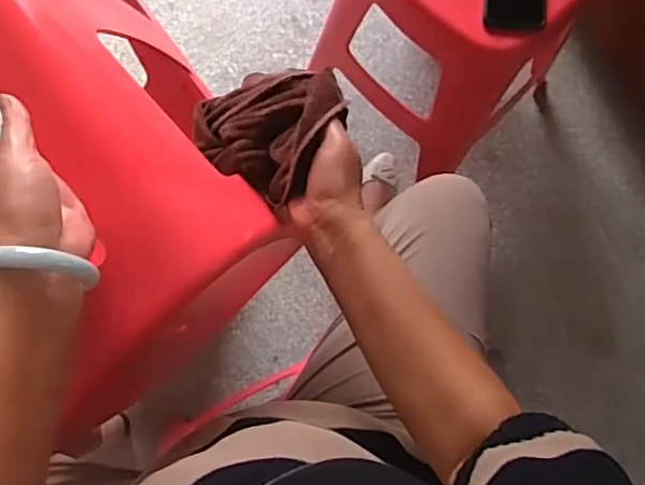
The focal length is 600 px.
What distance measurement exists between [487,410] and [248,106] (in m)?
0.329

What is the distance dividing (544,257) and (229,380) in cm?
64.6

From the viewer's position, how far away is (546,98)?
1.268 m

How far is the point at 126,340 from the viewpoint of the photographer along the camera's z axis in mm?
462

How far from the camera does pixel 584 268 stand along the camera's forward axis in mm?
1151

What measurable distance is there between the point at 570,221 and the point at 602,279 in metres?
0.126

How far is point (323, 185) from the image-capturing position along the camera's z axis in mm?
495

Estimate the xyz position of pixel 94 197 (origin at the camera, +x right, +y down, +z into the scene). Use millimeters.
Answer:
(-171, -34, 447)

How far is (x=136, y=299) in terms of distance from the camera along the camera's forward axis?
1.509ft

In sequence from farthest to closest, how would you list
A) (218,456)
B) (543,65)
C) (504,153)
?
(504,153)
(543,65)
(218,456)

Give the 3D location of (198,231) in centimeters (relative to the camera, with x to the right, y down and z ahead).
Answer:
(-9.8, -0.9, 47.2)

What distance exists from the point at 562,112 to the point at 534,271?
356mm

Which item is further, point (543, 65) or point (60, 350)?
point (543, 65)

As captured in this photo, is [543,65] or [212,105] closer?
[212,105]

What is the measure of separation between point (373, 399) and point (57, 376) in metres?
0.290

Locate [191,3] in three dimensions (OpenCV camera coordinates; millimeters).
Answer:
(-282, -512, 1268)

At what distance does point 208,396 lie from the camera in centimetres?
111.0

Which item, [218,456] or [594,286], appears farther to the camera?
[594,286]

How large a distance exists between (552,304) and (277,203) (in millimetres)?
797

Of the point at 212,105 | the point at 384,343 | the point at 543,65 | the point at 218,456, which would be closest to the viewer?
the point at 218,456

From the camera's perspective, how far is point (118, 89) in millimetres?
465

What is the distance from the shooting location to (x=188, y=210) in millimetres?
469

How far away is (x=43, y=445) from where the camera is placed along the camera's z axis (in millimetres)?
371
